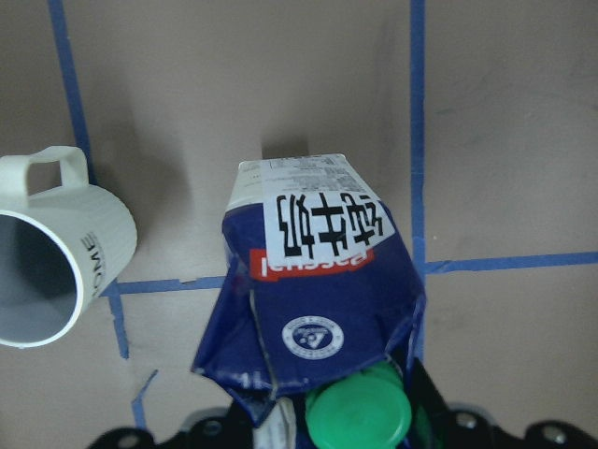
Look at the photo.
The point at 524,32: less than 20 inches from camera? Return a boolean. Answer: true
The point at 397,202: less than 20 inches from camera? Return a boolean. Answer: true
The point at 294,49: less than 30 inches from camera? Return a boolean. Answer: true
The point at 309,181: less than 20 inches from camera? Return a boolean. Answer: true
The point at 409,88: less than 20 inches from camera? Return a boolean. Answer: true
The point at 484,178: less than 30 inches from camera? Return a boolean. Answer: true
